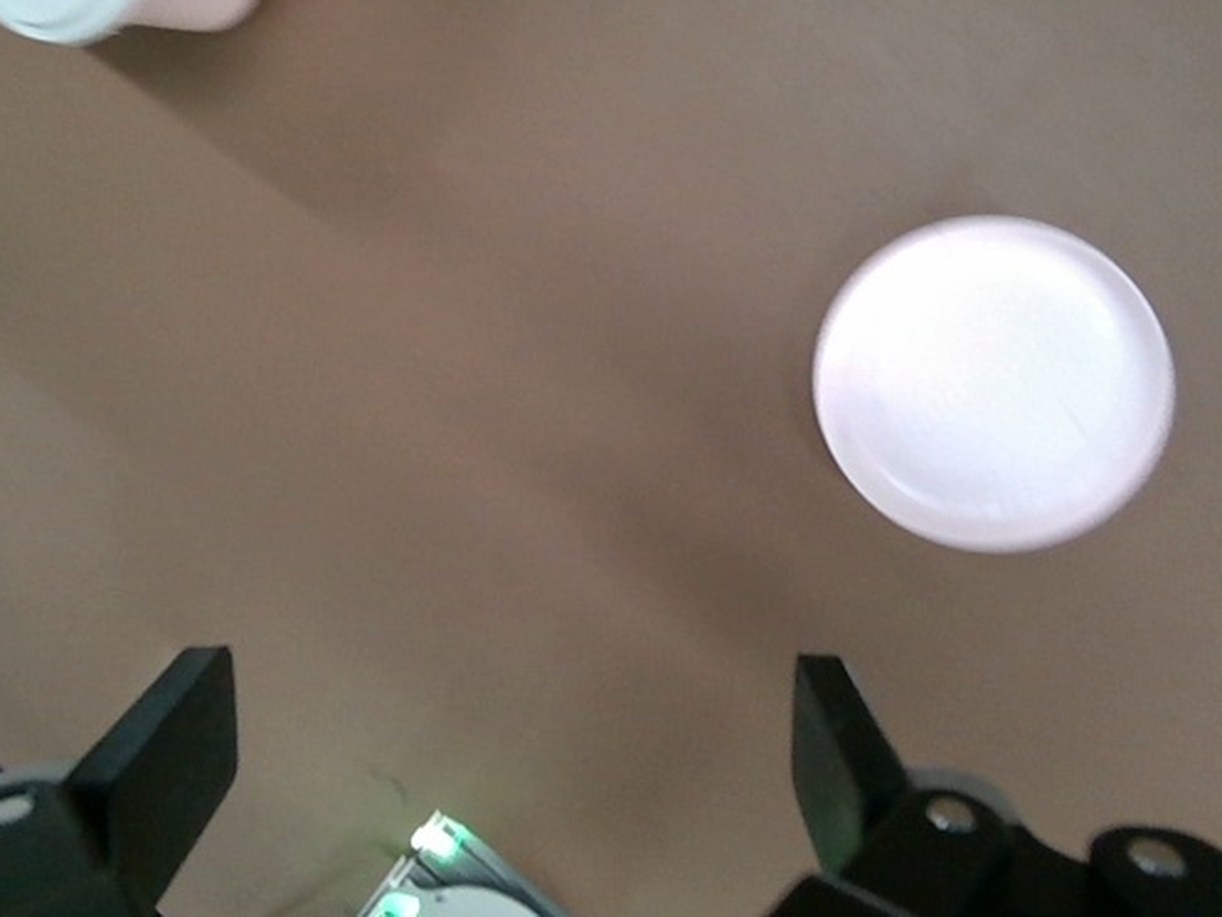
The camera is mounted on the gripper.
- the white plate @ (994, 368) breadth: 0.19 m
